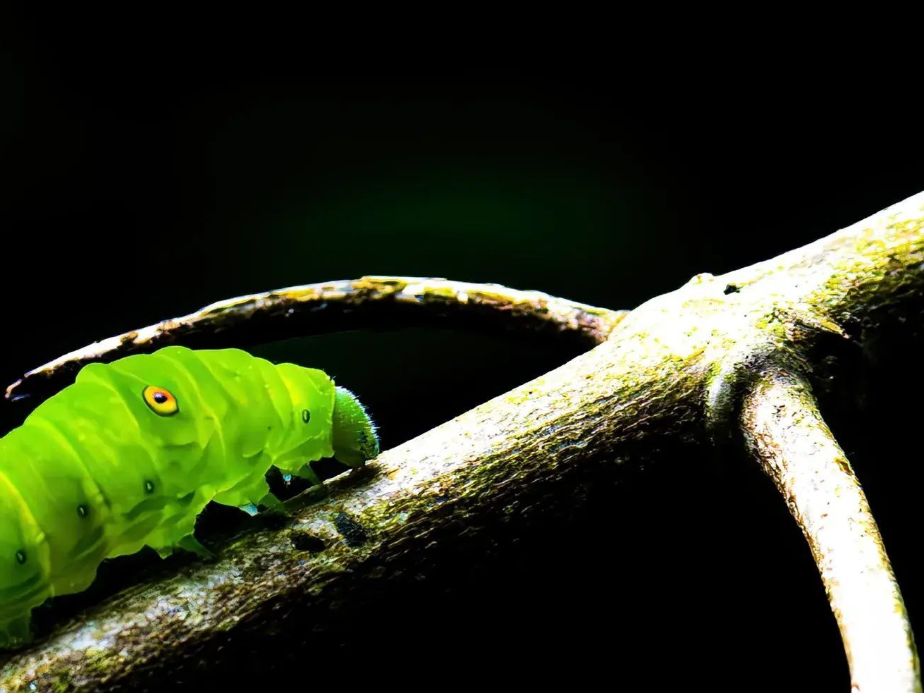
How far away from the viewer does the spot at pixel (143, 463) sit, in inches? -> 3.6 inches
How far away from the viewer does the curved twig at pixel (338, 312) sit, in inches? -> 3.5 inches
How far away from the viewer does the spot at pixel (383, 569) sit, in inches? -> 3.2 inches
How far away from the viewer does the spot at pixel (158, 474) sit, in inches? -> 3.6 inches
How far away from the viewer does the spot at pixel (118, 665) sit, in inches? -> 3.1 inches
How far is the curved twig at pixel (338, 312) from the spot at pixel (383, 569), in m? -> 0.015 meters
